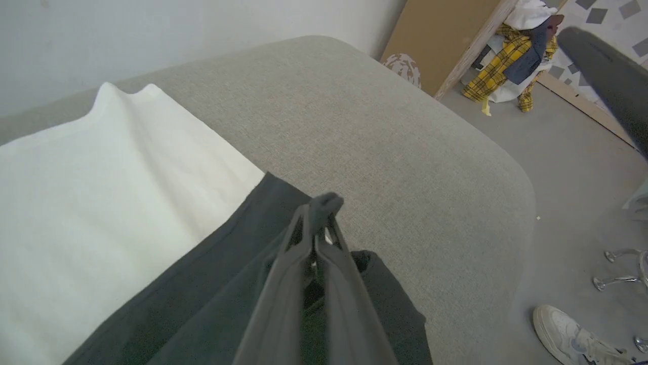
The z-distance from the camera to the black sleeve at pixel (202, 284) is eighteen centimetres.
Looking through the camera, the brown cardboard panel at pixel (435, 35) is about seventy-eight centimetres away.
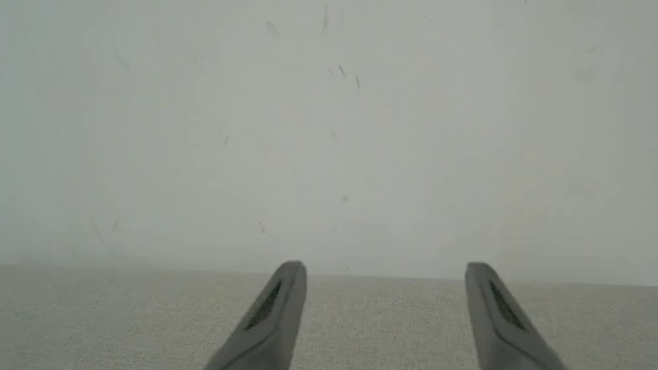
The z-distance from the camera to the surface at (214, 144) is sixty-one centimetres.
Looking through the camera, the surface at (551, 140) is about fifty centimetres away.
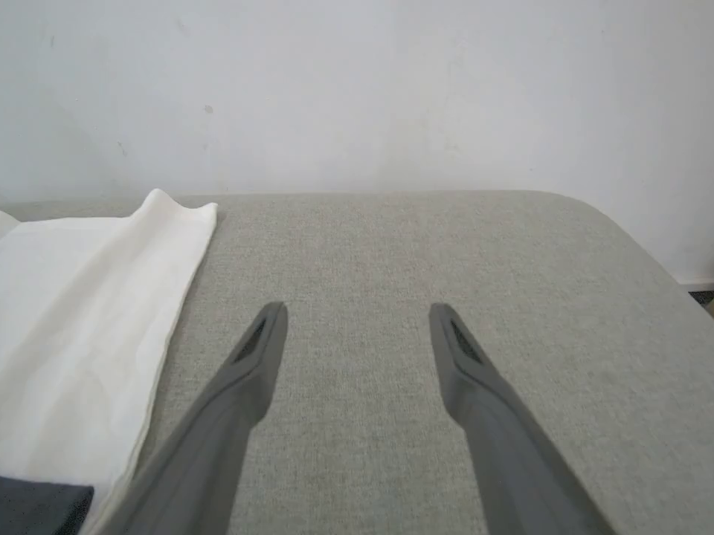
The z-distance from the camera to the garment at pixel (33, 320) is twenty-two centimetres.
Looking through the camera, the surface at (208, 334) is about twenty-two centimetres away.
